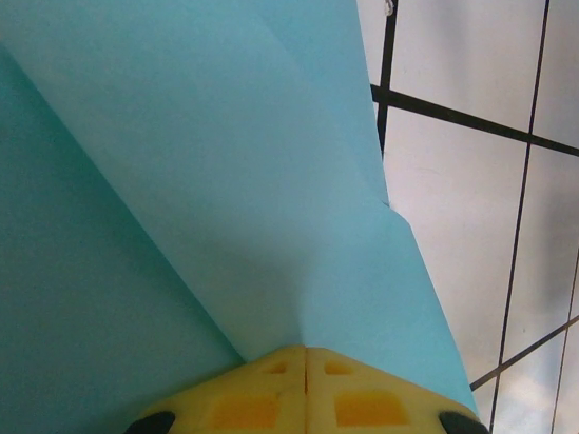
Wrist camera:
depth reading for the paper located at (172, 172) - 2.6 inches
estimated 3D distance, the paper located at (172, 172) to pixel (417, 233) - 3.1 inches
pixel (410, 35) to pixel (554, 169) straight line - 5.1 inches
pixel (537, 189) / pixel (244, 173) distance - 6.3 inches
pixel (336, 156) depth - 3.6 inches
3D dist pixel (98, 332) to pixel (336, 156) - 2.2 inches
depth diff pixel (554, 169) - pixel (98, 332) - 5.1 inches
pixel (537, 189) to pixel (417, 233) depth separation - 2.4 inches
